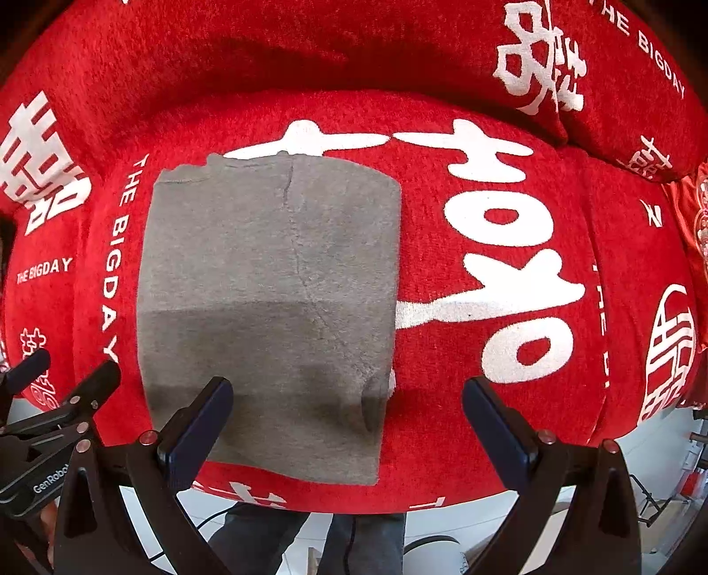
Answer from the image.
Between the spot at pixel (x=311, y=269) and the spot at pixel (x=395, y=415), the one that lies farther from the camera is the spot at pixel (x=395, y=415).
When the spot at pixel (x=520, y=343) and the spot at pixel (x=132, y=220) are compared by camera distance, the farther is the spot at pixel (x=132, y=220).
Between the spot at pixel (x=377, y=139) and the spot at pixel (x=317, y=292), the one that lies farther from the camera is the spot at pixel (x=377, y=139).
From the viewpoint of this photo, the spot at pixel (x=357, y=122) is 0.269 meters away.
The real-world distance between the spot at pixel (x=395, y=415) and the spot at pixel (x=357, y=122) is approximately 0.313 meters.
